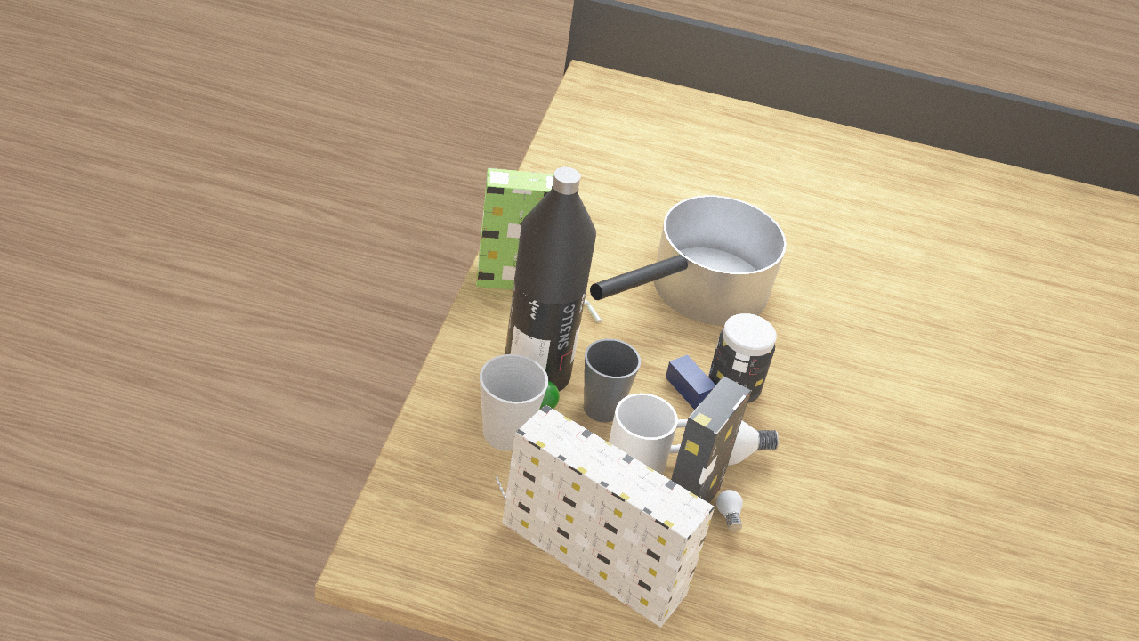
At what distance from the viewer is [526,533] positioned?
1.430 metres

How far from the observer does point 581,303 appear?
5.015 feet

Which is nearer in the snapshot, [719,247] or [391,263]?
[719,247]

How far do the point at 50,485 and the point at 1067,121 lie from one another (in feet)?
6.469

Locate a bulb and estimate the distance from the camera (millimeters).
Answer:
(731, 508), 1475 millimeters

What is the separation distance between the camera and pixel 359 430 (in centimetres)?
268.8

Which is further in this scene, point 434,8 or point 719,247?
point 434,8

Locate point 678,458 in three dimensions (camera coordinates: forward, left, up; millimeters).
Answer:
(1413, -121, -153)

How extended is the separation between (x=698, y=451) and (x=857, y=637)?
0.269 m

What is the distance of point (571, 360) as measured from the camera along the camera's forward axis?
1595 millimetres

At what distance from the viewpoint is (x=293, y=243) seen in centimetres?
310.2

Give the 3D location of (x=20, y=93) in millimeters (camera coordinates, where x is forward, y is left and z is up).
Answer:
(3410, 1466, 605)

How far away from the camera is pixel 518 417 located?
4.858ft

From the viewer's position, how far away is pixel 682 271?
1711 mm

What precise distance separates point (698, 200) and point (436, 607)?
0.726 m

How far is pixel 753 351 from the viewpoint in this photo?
1.571 metres

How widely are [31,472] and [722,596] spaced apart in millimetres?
1638

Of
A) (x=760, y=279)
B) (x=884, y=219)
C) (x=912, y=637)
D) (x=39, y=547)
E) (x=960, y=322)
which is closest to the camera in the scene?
(x=912, y=637)
